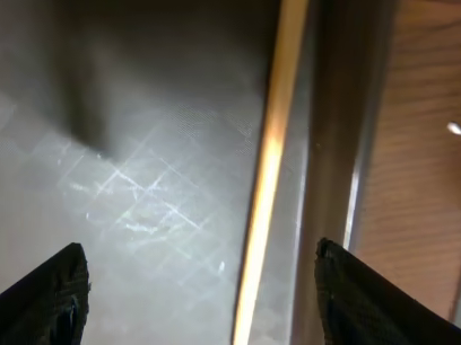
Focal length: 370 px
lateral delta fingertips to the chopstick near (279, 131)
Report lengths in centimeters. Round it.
right by 3 cm
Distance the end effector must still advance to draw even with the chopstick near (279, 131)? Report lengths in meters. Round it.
around 0.04 m
